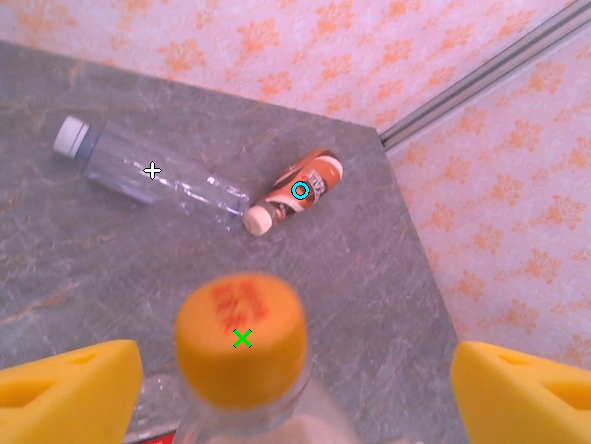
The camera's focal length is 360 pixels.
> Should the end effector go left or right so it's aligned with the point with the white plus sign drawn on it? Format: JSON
{"estimate": "left"}
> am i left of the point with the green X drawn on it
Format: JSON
{"estimate": false}
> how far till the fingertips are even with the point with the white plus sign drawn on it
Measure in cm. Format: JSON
{"estimate_cm": 24.8}
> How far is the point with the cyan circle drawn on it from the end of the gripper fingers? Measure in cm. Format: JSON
{"estimate_cm": 36.4}
